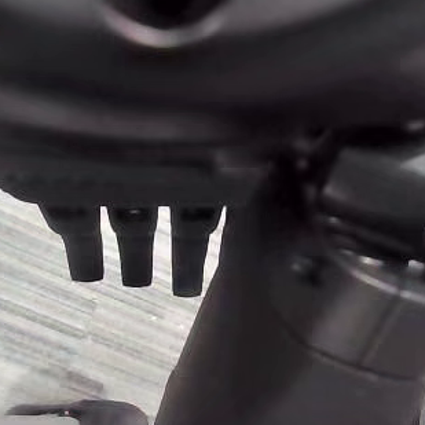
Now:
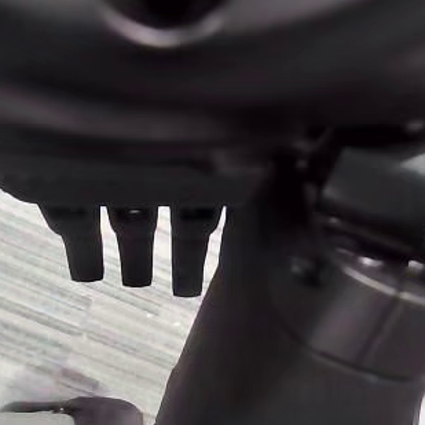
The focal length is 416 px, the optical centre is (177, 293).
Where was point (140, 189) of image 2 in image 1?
on the gripper
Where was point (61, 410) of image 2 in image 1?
on the gripper
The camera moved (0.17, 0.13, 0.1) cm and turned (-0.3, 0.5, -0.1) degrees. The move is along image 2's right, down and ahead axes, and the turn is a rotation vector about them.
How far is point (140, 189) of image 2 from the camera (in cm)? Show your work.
In image 1: it moves with the camera, so can't triangulate
Estimated depth ≈ 6.4 cm
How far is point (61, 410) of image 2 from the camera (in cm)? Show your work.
In image 1: it moves with the camera, so can't triangulate
Estimated depth ≈ 6.3 cm
